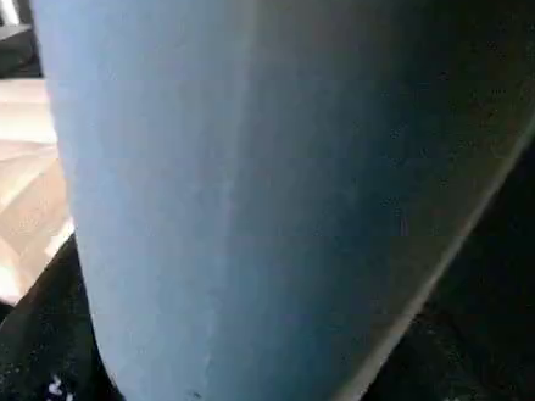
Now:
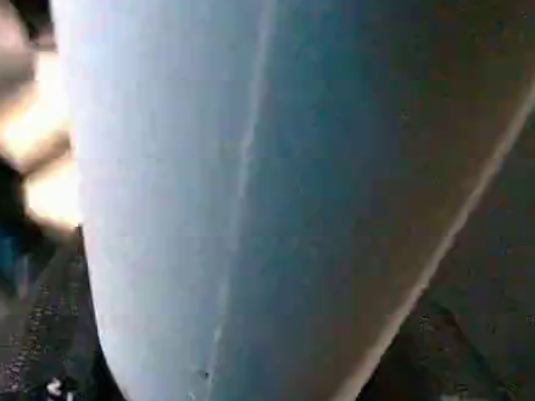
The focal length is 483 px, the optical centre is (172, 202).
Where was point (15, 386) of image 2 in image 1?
on the gripper
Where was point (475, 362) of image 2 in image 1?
on the gripper
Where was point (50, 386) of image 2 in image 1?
on the gripper
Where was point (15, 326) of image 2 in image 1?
on the gripper
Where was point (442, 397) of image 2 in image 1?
on the gripper
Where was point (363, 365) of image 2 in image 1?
on the gripper
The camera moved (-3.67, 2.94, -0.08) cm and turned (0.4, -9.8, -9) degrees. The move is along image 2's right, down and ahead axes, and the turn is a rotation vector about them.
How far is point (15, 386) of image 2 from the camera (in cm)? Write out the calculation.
Same point in image 1: it moves with the camera, so can't triangulate
Depth: about 6.9 cm
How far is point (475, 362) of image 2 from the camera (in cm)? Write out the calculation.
Same point in image 1: it moves with the camera, so can't triangulate
Depth: about 7.2 cm
